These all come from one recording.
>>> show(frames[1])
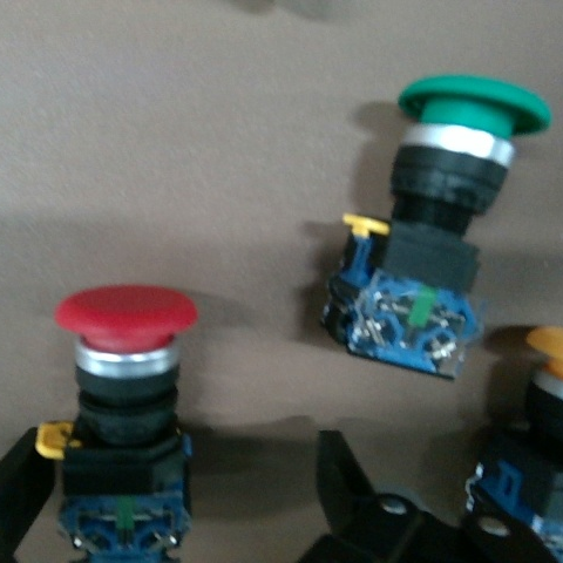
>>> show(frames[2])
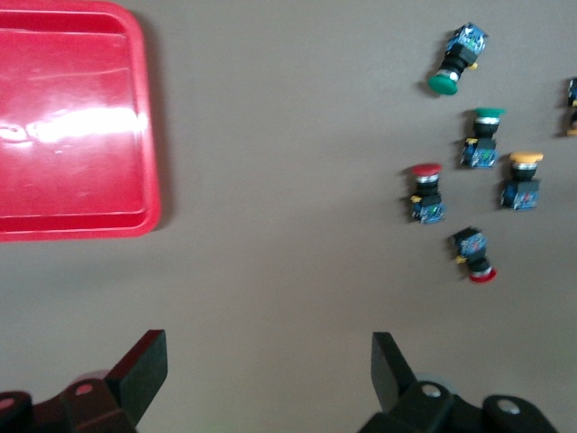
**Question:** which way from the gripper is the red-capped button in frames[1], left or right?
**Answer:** Left

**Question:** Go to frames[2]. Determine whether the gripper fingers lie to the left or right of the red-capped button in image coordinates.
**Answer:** Left

